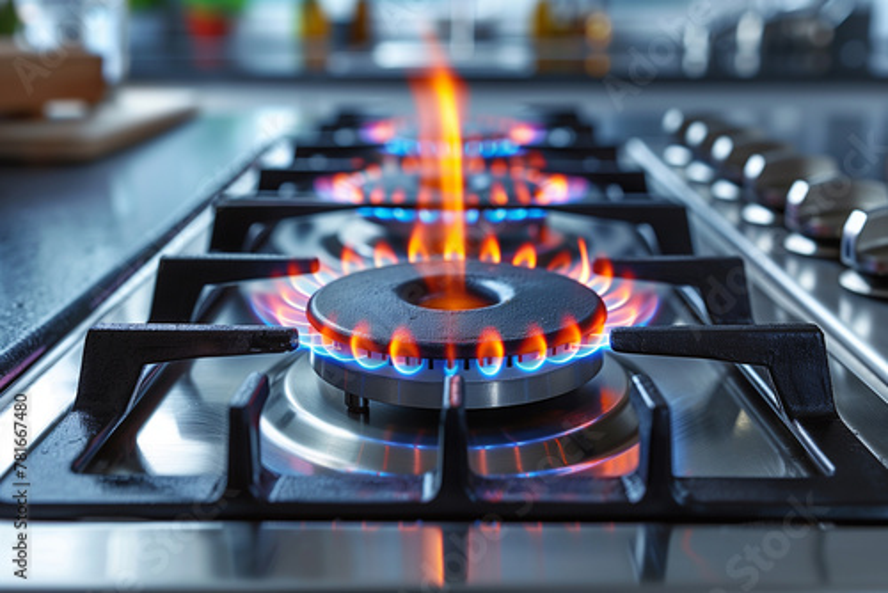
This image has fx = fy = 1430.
physical length of the circular burner base at pixel (414, 430) (metres): 0.124
longest side of the burner cap at pixel (457, 332) (metres): 0.096
the circular burner base at pixel (414, 430) depth estimate (metres): 0.481
